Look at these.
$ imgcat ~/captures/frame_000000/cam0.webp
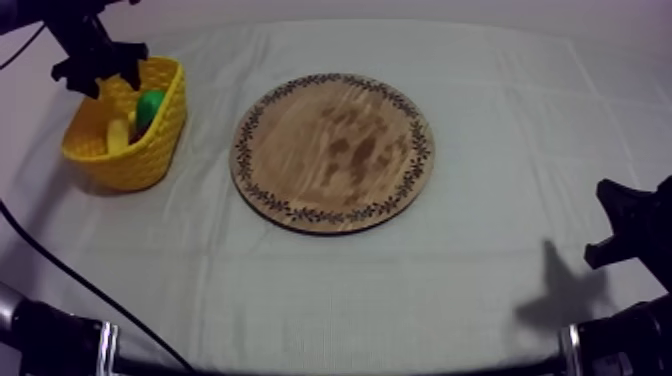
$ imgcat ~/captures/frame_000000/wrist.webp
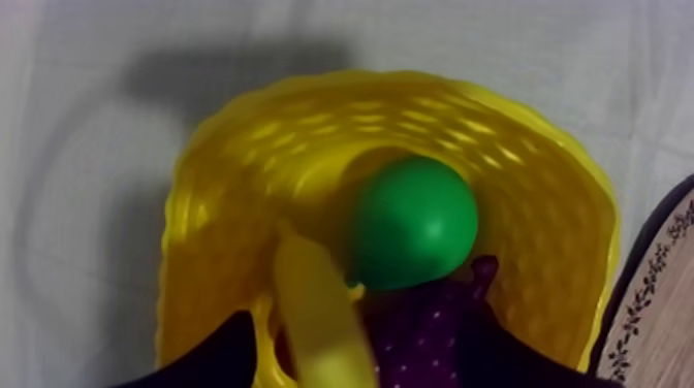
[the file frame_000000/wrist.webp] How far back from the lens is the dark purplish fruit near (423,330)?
roughly 20.7 centimetres
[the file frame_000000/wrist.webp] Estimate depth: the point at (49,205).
roughly 27.6 centimetres
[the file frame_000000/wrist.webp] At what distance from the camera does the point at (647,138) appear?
roughly 24.6 centimetres
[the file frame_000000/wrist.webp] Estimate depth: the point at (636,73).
roughly 24.4 centimetres
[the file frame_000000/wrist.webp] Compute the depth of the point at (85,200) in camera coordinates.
roughly 27.3 centimetres
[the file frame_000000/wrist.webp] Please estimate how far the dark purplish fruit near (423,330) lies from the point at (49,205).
roughly 31.4 centimetres
